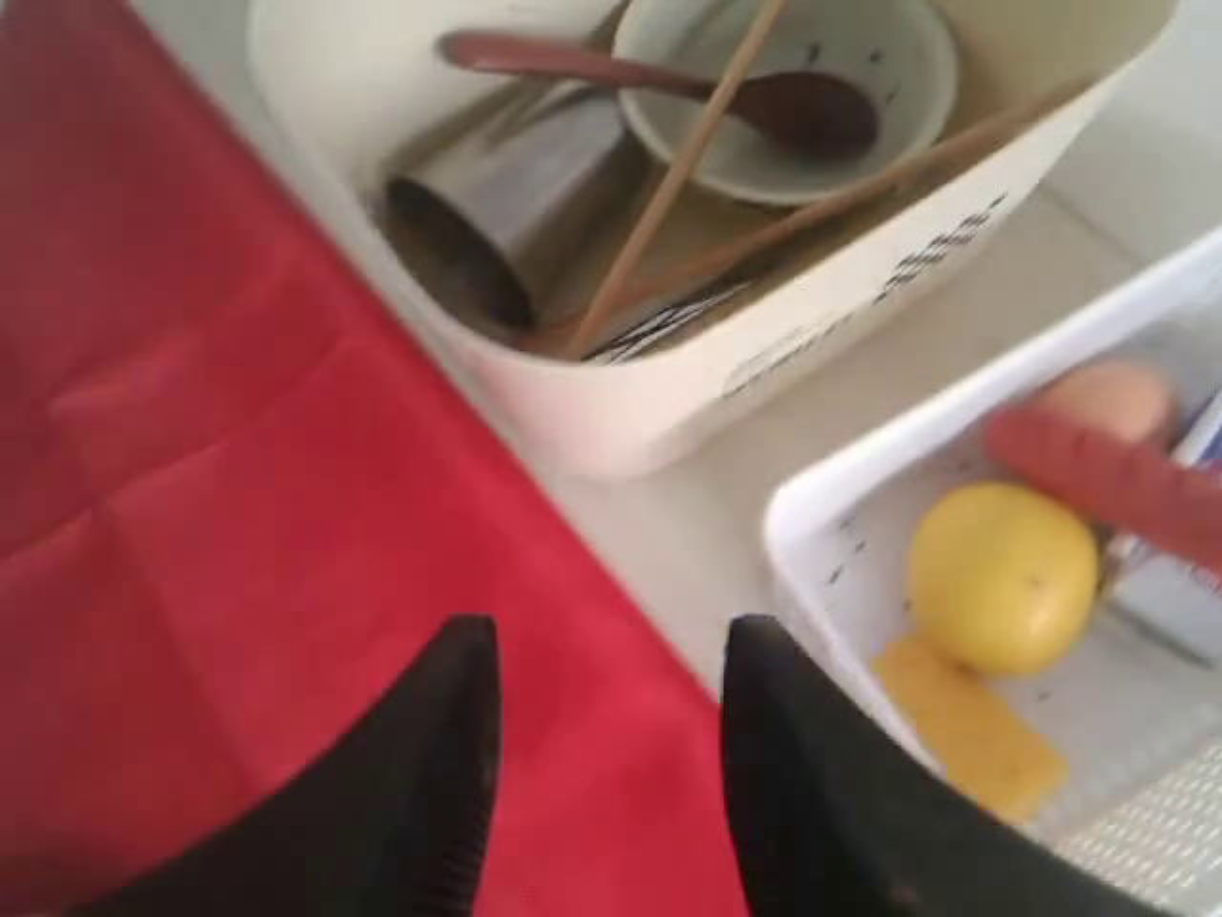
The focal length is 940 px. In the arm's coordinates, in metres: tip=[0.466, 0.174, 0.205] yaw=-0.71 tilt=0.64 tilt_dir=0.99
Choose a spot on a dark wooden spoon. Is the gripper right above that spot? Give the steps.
Dark wooden spoon: at (812, 113)
Going straight down, the gripper lands at: (660, 689)
Gap right in the image ≈ 0.062 m
Gap up in the image ≈ 0.224 m
Image right, in the arm's axes = (cos(yaw), sin(yaw)) = (cos(-0.71), sin(-0.71)) = (0.758, -0.652)
Image up, in the arm's axes = (-sin(yaw), cos(yaw)) = (0.652, 0.758)
Move = gap right × image right + gap up × image up = 0.062 × (0.758, -0.652) + 0.224 × (0.652, 0.758) = (0.193, 0.129) m
Goal = tip + move = (0.466, 0.174) + (0.193, 0.129) = (0.659, 0.303) m
Distance to move = √(0.193² + 0.129²) = 0.232 m
Lined up (within 0.02 m)? 0.232 ≥ 0.02, so no
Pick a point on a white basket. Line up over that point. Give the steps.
White basket: at (1131, 715)
Going straight down, the gripper lands at: (660, 689)
Gap right in the image ≈ 0.158 m
Gap up in the image ≈ -0.006 m
Image right, in the arm's axes = (cos(yaw), sin(yaw)) = (cos(-0.71), sin(-0.71)) = (0.758, -0.652)
Image up, in the arm's axes = (-sin(yaw), cos(yaw)) = (0.652, 0.758)
Move = gap right × image right + gap up × image up = 0.158 × (0.758, -0.652) + (-0.006) × (0.652, 0.758) = (0.116, -0.108) m
Goal = tip + move = (0.466, 0.174) + (0.116, -0.108) = (0.582, 0.066) m
Distance to move = √(0.116² + (-0.108)²) = 0.158 m
Lined up to begin with (within 0.02 m)? 0.158 ≥ 0.02, so no
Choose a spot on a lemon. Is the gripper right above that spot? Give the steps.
Lemon: at (1003, 564)
Going straight down, the gripper lands at: (660, 689)
Gap right in the image ≈ 0.106 m
Gap up in the image ≈ 0.038 m
Image right, in the arm's axes = (cos(yaw), sin(yaw)) = (cos(-0.71), sin(-0.71)) = (0.758, -0.652)
Image up, in the arm's axes = (-sin(yaw), cos(yaw)) = (0.652, 0.758)
Move = gap right × image right + gap up × image up = 0.106 × (0.758, -0.652) + 0.038 × (0.652, 0.758) = (0.105, -0.040) m
Goal = tip + move = (0.466, 0.174) + (0.105, -0.040) = (0.571, 0.134) m
Distance to move = √(0.105² + (-0.040)²) = 0.112 m
Lined up (within 0.02 m)? 0.112 ≥ 0.02, so no
